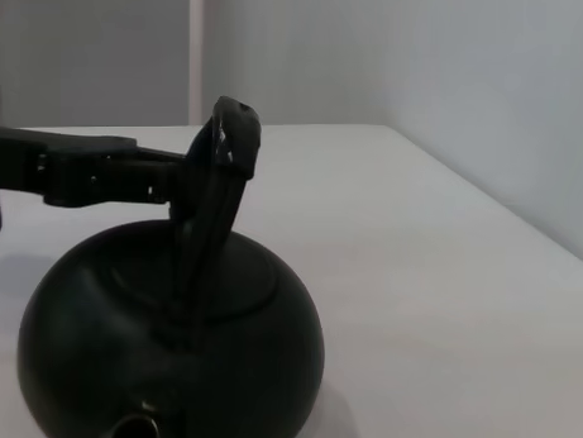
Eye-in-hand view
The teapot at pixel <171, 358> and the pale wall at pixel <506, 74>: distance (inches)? A straight line from the teapot at pixel <171, 358> to the pale wall at pixel <506, 74> would be 17.4 in long.
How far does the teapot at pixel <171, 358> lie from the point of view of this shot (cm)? From where the picture was taken, the teapot at pixel <171, 358> is about 29.0 cm away.
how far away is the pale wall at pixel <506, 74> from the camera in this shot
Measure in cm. Measured from the camera, the pale wall at pixel <506, 74> is 63.0 cm away.
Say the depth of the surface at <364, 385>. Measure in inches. Measured from the camera, the surface at <364, 385> is 16.2 in away.
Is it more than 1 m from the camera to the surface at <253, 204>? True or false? false
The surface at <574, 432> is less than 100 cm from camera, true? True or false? true
